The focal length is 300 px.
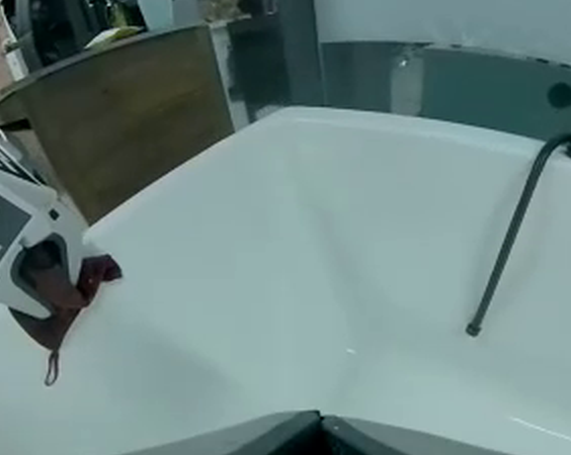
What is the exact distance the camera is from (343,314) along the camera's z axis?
543 mm

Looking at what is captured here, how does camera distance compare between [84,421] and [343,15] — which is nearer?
[84,421]

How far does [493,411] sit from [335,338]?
0.32 metres

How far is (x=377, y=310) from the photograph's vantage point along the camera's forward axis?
1.669ft

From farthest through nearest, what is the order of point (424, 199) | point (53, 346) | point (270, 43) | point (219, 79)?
point (270, 43) → point (219, 79) → point (424, 199) → point (53, 346)

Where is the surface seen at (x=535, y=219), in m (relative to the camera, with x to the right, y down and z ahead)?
(0.308, -0.018, 0.306)

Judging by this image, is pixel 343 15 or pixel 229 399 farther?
pixel 343 15

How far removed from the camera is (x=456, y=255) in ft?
1.27

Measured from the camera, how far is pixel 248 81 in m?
1.12

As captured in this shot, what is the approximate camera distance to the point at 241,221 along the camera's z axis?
17.54 inches

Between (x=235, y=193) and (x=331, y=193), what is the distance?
144 millimetres

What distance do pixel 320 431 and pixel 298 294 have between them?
42.2 cm

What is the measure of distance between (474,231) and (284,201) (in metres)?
0.29

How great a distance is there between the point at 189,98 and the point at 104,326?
0.56 meters

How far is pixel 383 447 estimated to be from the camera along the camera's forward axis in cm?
6.8

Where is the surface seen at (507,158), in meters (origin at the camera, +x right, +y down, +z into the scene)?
(0.260, -0.090, 0.306)

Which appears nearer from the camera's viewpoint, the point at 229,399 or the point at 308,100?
the point at 229,399

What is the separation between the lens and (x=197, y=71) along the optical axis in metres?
0.69

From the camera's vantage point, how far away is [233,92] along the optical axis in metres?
1.20

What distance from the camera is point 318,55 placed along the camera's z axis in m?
0.90

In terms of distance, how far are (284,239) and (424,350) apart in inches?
12.57

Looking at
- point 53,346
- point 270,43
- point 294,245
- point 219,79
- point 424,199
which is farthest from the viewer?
point 270,43

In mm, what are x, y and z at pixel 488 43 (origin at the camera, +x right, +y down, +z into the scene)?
(469, -463, 591)
